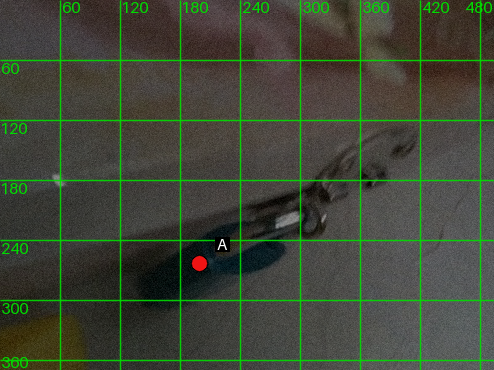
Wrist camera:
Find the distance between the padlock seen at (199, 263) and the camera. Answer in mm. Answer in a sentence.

The distance between the lens and the padlock seen at (199, 263) is 98 mm.

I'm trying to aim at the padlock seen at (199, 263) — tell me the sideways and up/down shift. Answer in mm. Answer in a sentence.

In its own frame, the gripper should go toward the padlock seen at (199, 263) by 21 mm left and 11 mm up.

